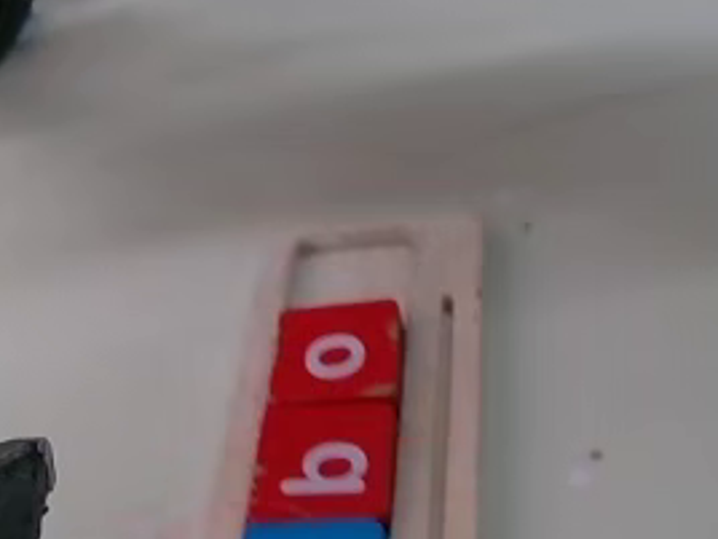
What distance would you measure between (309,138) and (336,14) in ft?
0.226

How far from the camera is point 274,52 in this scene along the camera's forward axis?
1.202ft

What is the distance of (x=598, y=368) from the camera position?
0.244 meters

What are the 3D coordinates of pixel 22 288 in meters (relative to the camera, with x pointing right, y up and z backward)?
(-0.098, -0.006, -0.302)

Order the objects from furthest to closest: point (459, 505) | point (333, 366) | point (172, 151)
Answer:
point (172, 151)
point (333, 366)
point (459, 505)

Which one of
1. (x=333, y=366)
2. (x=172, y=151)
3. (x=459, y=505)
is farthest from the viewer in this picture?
(x=172, y=151)

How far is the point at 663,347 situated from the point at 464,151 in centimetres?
9.2

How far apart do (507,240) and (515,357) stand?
41 mm

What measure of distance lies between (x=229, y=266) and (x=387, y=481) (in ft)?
0.305

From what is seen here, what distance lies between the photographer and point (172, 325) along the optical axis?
28.0 centimetres

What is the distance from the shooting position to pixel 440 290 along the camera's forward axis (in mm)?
268

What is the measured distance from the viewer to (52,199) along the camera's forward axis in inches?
13.00

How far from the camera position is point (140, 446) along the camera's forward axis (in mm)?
251

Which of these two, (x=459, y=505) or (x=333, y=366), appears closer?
(x=459, y=505)

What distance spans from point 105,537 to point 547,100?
0.592 ft

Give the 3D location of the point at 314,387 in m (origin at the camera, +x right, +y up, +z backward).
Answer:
(-0.011, -0.028, -0.247)

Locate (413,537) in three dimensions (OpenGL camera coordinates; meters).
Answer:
(0.011, -0.056, -0.215)

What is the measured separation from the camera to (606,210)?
0.925ft

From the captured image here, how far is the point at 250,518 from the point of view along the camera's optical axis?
22.2 cm

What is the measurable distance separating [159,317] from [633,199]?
0.424 ft

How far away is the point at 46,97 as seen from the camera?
0.375m
